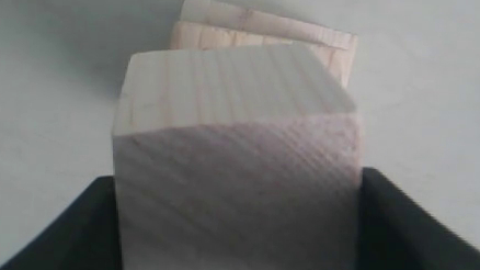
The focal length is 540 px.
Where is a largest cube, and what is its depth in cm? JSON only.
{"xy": [237, 139], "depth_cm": 10.3}
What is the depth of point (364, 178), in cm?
11.0
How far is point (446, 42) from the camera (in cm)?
30.8
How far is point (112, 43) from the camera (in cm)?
32.8
